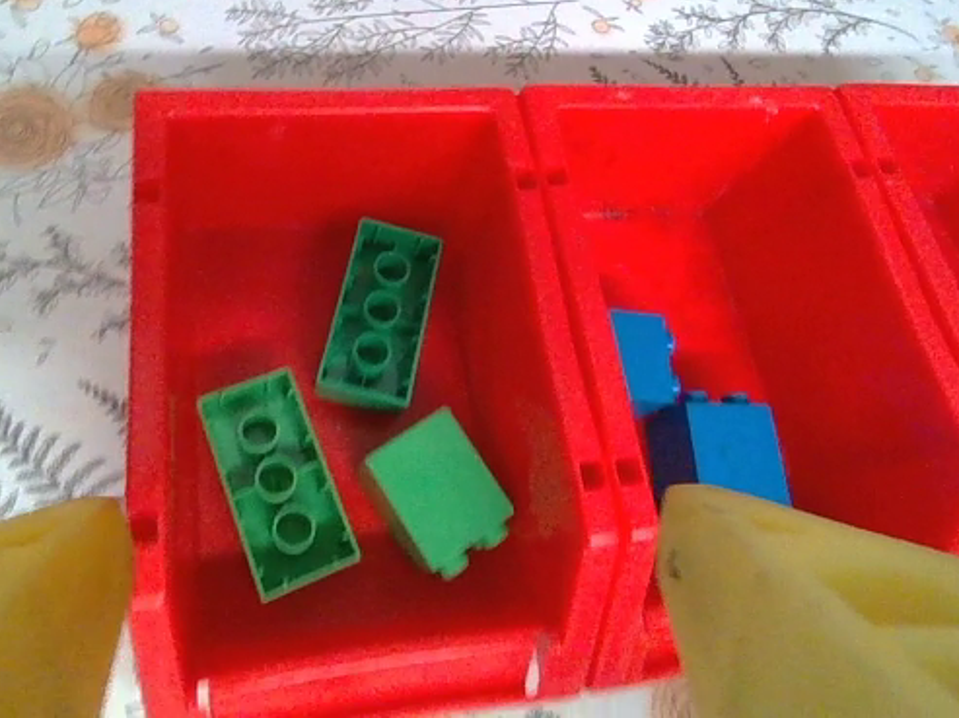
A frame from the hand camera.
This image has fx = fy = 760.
(1) Which side should I shove the red tray located at <335, 107> from, left or right, so it slides out of the frame across the closer side edge?
Solution: right
(2) If the camera were rotated 180 degrees about its viewing axis, would the blue bricks located at <705, 446> appear to the right of the gripper?
Solution: no
